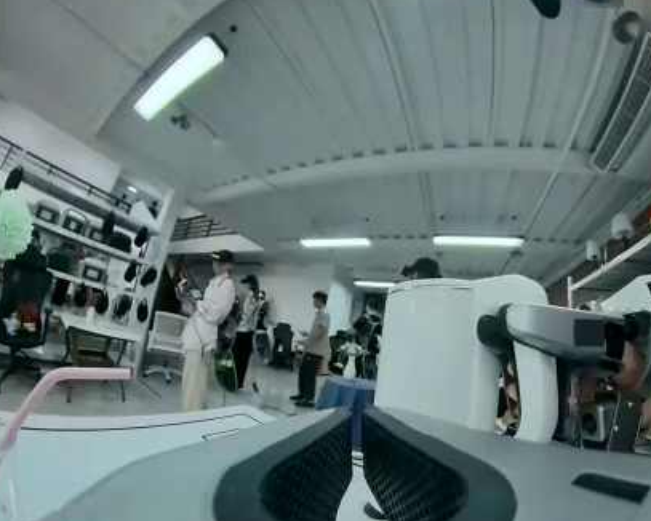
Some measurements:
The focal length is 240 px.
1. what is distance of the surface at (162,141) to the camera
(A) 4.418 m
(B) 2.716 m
(B)
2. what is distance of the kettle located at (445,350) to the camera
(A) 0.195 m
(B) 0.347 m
(A)
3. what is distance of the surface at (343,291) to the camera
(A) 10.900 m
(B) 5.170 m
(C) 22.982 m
(B)
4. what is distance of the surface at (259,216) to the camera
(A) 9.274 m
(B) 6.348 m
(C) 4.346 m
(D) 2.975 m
(C)
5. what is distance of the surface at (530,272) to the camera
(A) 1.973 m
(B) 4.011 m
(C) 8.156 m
(B)
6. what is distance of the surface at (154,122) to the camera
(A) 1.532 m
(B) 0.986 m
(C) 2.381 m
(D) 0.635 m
(C)
